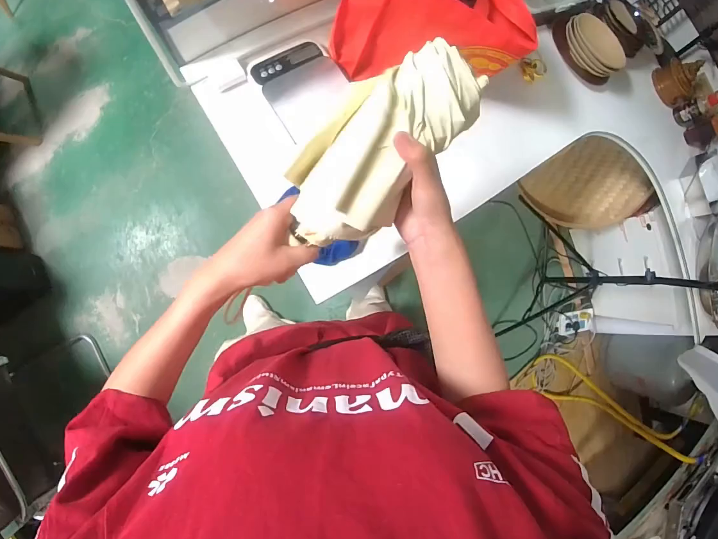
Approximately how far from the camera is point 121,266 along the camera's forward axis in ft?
3.935

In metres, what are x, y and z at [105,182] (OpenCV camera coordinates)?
(-0.893, -0.316, 1.169)

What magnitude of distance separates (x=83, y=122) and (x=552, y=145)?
152.3 cm

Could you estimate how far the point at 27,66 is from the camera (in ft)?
3.613

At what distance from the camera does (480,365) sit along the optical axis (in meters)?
0.371

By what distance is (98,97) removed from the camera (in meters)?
1.167

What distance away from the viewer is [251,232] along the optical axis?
34.5 centimetres

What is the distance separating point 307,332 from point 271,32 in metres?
0.541

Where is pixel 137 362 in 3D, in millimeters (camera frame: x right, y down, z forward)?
(-199, 90, 314)

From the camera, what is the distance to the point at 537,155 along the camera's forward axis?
2.229 feet

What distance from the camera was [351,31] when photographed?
21.12 inches

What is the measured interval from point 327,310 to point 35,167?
127.2cm

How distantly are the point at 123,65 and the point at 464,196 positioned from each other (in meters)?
1.376

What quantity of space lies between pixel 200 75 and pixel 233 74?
0.060m

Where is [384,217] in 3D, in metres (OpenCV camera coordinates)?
(0.024, -0.046, 0.357)

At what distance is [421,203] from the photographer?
1.133ft

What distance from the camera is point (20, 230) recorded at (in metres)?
1.097
